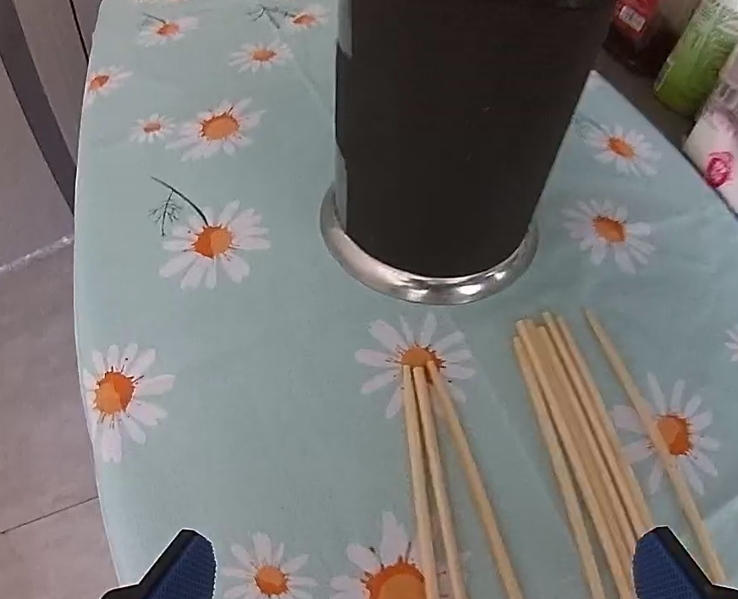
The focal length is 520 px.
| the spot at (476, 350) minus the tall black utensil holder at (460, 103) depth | 0.071m |
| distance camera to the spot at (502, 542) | 0.193m |
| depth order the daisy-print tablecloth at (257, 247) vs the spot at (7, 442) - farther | the spot at (7, 442) |
